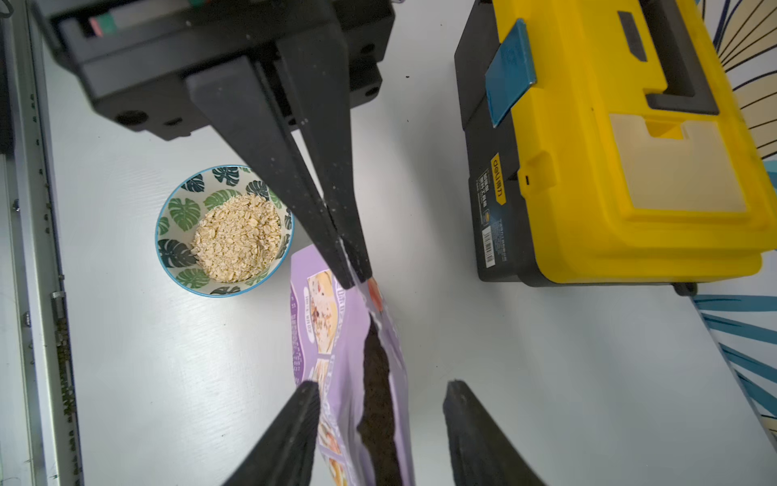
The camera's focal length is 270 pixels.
How far must the end effector move forward until its tips are level with the bowl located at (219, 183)? I need it in centimeters. Tell me briefly.
=> Around 21.3cm forward.
Which side of the fingers is the bowl on, and how far over? I need it in centimeters. Tell me briefly.
=> For the bowl: 17.0cm to the left.
